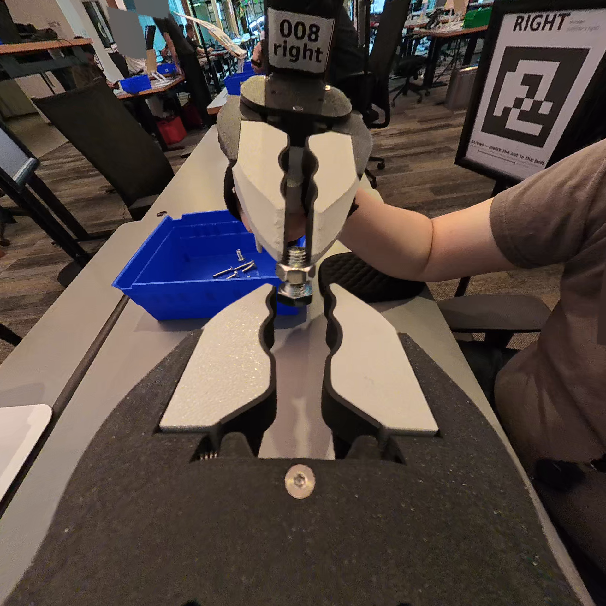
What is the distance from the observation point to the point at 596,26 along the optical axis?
1.304ft

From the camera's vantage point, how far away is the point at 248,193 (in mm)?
121

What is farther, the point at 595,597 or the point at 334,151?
the point at 595,597

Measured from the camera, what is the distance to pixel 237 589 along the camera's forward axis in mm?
37

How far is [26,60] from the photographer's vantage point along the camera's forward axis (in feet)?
5.499

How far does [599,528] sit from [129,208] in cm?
149.4

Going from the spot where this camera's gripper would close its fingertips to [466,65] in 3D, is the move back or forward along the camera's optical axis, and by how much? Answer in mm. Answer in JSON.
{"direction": "forward", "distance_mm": 3258}

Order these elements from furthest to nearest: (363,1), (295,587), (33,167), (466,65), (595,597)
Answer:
(466,65) > (363,1) > (33,167) > (595,597) > (295,587)

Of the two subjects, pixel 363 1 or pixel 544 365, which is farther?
pixel 363 1

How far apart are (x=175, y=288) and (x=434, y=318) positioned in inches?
15.91

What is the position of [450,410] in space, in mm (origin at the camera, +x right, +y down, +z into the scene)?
(39, 28, 68)

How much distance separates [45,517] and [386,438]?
43.2cm

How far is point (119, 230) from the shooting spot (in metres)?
0.736

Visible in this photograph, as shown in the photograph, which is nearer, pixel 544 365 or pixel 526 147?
pixel 544 365

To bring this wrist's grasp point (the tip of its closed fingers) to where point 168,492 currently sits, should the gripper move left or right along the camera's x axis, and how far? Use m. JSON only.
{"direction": "left", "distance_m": 0.024}

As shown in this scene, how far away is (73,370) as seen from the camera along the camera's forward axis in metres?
0.417

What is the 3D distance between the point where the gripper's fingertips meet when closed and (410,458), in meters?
0.100

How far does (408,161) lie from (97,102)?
8.034ft

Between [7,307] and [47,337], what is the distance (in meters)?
1.998

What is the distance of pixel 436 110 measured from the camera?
3.407m

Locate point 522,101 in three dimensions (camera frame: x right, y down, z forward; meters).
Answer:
(0.451, -0.414, 0.522)

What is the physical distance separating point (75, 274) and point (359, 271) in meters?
2.128

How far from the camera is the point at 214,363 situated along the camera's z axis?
3.14 inches

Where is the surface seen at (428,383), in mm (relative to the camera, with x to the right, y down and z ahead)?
(37, 24, 75)

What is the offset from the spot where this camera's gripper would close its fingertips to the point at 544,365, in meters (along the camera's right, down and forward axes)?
(0.317, 0.090, 0.189)

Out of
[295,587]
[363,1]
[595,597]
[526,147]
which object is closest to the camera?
[295,587]

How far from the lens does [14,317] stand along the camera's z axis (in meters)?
1.657
